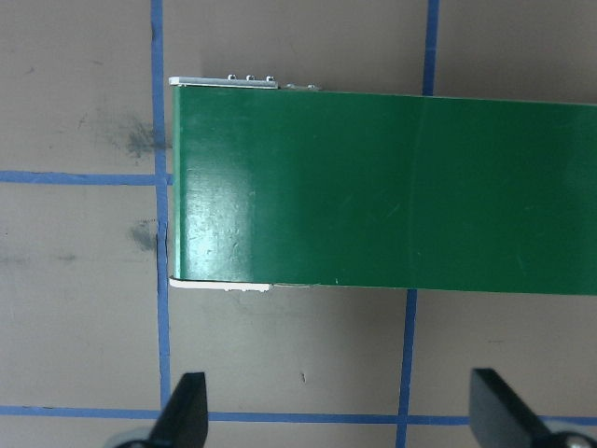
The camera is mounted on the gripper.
* **nearer item, point [44, 259] vs point [529, 276]:** Point [529, 276].
* **point [505, 323] distance from viewpoint:** 42.7 centimeters.
* **farther from lens, point [402, 152] or point [569, 378]:** Point [569, 378].
* **proximity winner point [237, 406] vs point [384, 185]:** Point [384, 185].
